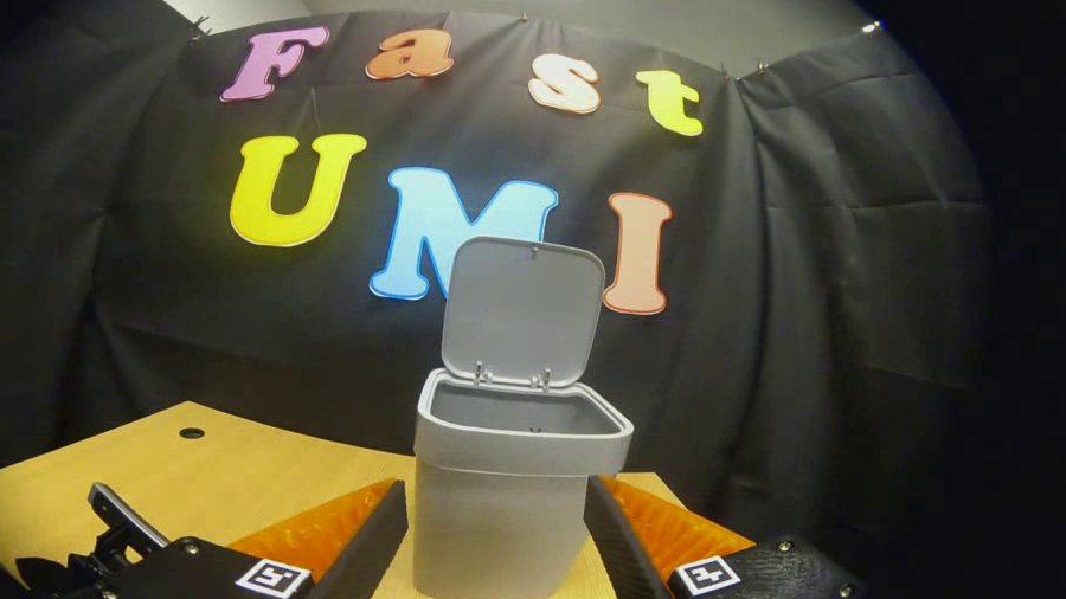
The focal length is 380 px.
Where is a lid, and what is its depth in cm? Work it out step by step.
Pixel: (527, 284)
Opposite edges: (447, 302), (596, 322)
Apparent span = sqrt((596 - 447)**2 + (322 - 302)**2) = 150 px
True span ~ 19.5 cm
Depth = focal length * true span / apparent span = 380 * 19.5 / 150 = 49.4 cm
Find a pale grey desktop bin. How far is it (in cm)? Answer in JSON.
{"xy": [553, 438], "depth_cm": 27.4}
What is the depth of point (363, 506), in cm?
11.6
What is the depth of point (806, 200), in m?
0.665
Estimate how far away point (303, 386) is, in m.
0.694
